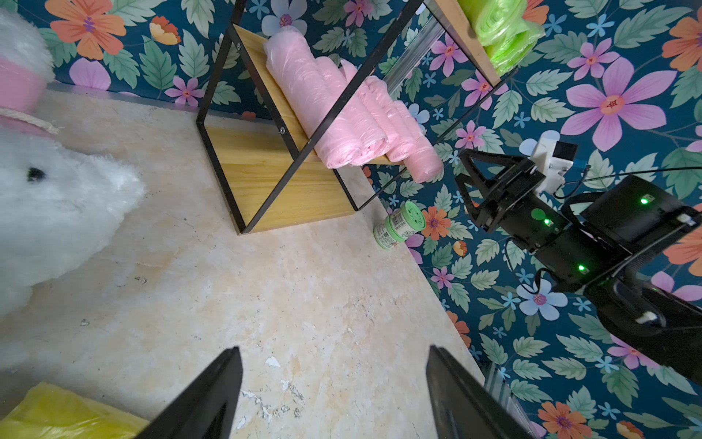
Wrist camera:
What would you say the width of the small pale-green lidded jar is? About 6.3 cm
What is the true length of the small pale-green lidded jar, not its size in pixels? About 12.2 cm
What's the as-the-crow-flies distance from the outermost pink roll at (x=421, y=163) to the white plush bunny at (x=49, y=205)? About 43.6 cm
The small pale-green lidded jar and the outermost pink roll: which one is nearer to the camera? The outermost pink roll
